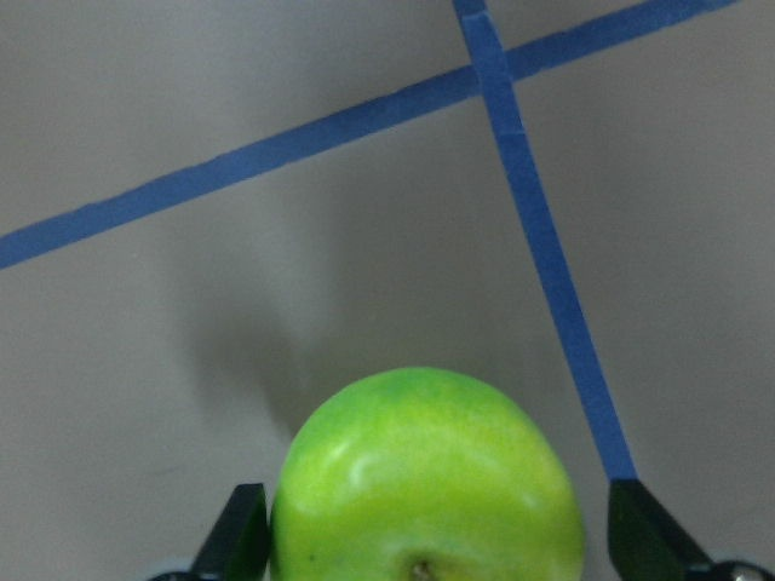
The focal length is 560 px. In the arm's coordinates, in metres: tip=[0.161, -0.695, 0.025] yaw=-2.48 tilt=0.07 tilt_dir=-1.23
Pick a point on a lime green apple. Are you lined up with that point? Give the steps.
Lime green apple: pixel (418, 477)
Going straight down, the gripper lands at: (434, 494)
Error right in the image ≈ -0.006 m
Error up in the image ≈ 0.014 m
Image right, in the arm's axes = (cos(yaw), sin(yaw)) = (cos(-2.48), sin(-2.48)) = (-0.789, -0.614)
Image up, in the arm's axes = (-sin(yaw), cos(yaw)) = (0.614, -0.789)
Move = error right × image right + error up × image up = -0.006 × (-0.789, -0.614) + 0.014 × (0.614, -0.789) = (0.013, -0.007) m
New position = tip + move = (0.161, -0.695) + (0.013, -0.007) = (0.174, -0.702) m
Length of the move = √(0.013² + (-0.007)²) = 0.015 m
Lined up (within 0.02 m)? 0.015 < 0.02, so yes
